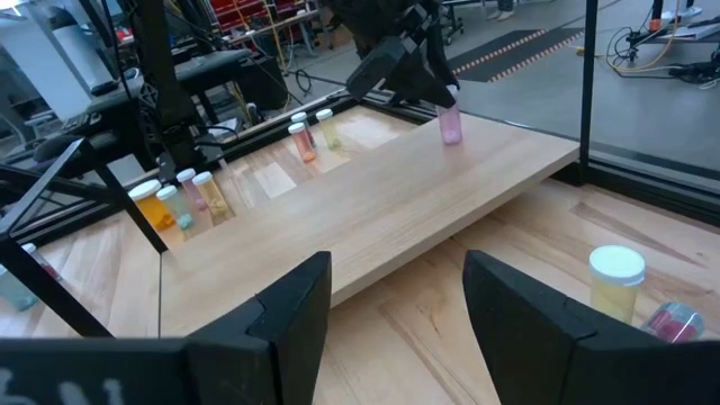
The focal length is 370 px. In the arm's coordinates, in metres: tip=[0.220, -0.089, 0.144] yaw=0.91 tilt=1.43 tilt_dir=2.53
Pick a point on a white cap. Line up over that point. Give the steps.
White cap: pixel (615, 260)
Going straight down, the gripper lands: below the image
Error right in the image ~ 0.106 m
Error up in the image ~ 0.076 m
Image right, in the arm's axes = (cos(yaw), sin(yaw)) = (cos(0.91), sin(0.91)) = (0.614, 0.790)
Image up, in the arm's axes = (-sin(yaw), cos(yaw)) = (-0.790, 0.614)
Move = error right * image right + error up * image up = 0.106 * (0.614, 0.790) + 0.076 * (-0.790, 0.614) = (0.005, 0.130) m
New position = tip + move = (0.220, -0.089) + (0.005, 0.130) = (0.225, 0.041) m
Distance to move = sqrt(0.005**2 + 0.130**2) = 0.130 m
Lined up already (within 0.02 m)? 0.130 >= 0.02, so no
